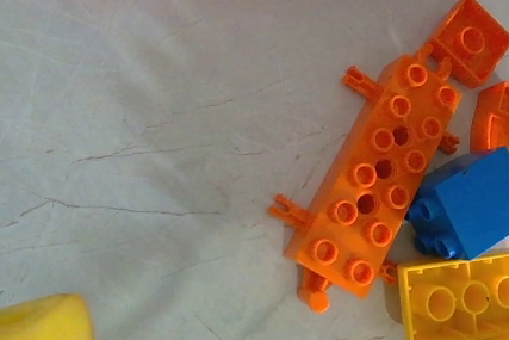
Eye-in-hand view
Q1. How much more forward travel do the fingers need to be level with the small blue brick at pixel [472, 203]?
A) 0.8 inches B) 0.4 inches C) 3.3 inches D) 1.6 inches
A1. C

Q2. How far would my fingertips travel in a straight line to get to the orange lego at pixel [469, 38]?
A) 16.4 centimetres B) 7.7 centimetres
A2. A

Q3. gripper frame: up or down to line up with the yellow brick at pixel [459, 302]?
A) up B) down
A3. B

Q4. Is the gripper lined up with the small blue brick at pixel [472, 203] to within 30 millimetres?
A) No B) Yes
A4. A

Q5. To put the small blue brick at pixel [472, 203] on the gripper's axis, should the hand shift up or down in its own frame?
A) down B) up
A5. A

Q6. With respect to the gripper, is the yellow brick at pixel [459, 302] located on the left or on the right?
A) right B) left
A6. A

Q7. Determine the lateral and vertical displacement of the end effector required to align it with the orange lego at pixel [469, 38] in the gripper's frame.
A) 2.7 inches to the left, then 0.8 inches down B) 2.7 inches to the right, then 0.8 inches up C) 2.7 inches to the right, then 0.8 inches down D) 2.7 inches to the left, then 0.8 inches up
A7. B

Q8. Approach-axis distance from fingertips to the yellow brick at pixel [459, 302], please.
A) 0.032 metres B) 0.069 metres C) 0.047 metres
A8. B

